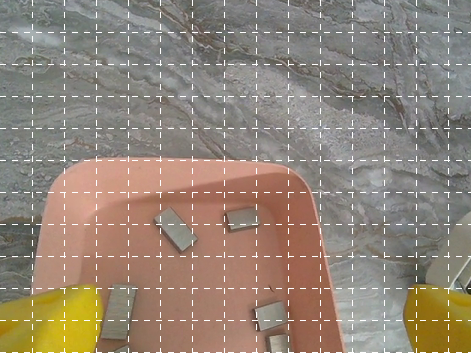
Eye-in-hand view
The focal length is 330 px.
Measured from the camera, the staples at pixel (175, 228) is 19.3 centimeters away.
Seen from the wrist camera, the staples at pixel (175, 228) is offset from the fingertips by 4.4 centimeters left.
